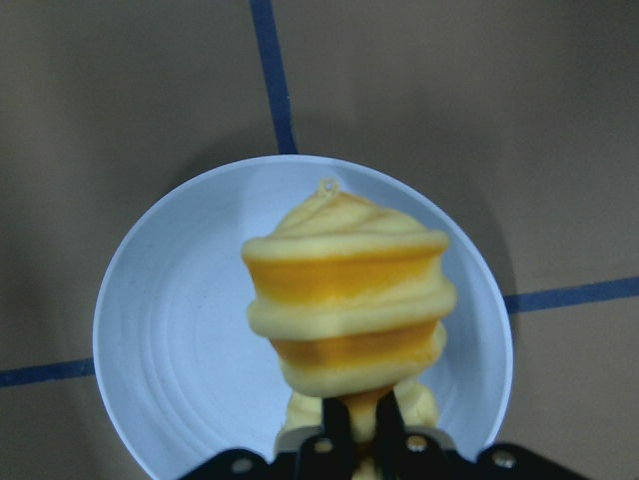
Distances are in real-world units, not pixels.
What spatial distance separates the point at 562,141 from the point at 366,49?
3.98 inches

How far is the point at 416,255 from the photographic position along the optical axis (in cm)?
12.5

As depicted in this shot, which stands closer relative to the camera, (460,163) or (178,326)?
(460,163)

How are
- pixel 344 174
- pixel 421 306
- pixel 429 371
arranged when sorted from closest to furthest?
pixel 421 306, pixel 344 174, pixel 429 371

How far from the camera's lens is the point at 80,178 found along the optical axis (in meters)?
0.24

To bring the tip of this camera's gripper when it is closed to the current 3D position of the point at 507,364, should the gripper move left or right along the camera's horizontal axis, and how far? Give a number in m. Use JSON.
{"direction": "right", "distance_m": 0.073}

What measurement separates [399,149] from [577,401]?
162 mm

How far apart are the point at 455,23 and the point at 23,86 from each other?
212 mm

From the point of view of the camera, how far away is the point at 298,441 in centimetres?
12.6

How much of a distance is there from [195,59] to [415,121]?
0.359 ft

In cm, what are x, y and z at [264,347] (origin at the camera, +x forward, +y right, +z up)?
(24.9, -3.1, -5.7)

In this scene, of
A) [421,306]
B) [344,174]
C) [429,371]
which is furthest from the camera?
[429,371]

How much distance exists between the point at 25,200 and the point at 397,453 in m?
0.23

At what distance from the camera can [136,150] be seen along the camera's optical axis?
23.4 cm

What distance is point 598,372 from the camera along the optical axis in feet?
0.78

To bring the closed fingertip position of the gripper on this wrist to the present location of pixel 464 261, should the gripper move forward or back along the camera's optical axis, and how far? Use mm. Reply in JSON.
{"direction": "forward", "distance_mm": 51}

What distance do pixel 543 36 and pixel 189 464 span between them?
276 millimetres

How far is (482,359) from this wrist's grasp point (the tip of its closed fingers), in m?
0.09

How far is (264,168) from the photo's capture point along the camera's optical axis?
0.21m

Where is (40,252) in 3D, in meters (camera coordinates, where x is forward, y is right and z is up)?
(0.249, -0.151, -0.007)

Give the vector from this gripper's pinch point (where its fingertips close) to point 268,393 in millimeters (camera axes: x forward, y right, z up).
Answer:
(94, -41, -26)

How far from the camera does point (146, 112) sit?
0.23m

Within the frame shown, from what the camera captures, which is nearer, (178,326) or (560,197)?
(560,197)

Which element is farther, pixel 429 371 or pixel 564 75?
pixel 429 371

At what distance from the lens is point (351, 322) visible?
12.3 centimetres

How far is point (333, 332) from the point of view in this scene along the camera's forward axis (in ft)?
0.40

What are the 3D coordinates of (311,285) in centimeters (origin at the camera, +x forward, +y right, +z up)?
(12.3, -0.3, -1.2)
